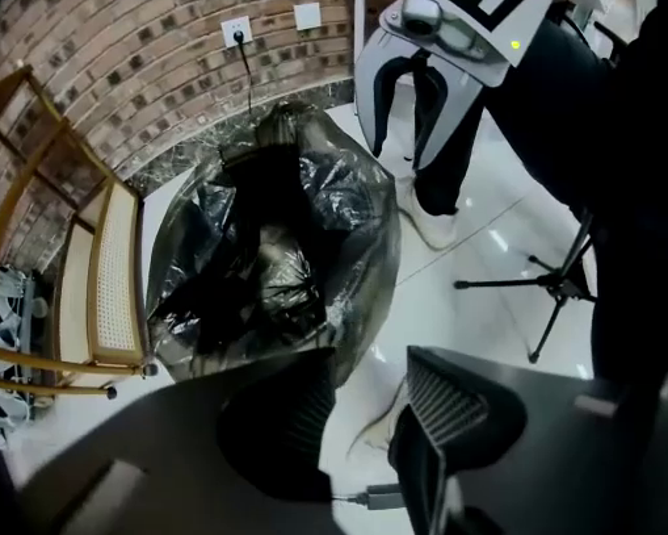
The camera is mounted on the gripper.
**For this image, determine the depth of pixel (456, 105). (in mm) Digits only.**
109

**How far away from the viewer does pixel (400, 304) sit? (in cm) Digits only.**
42.7

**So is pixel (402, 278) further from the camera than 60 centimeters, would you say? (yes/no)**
no

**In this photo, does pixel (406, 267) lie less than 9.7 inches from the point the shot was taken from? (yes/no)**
no

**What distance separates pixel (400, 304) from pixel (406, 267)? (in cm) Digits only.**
9.1

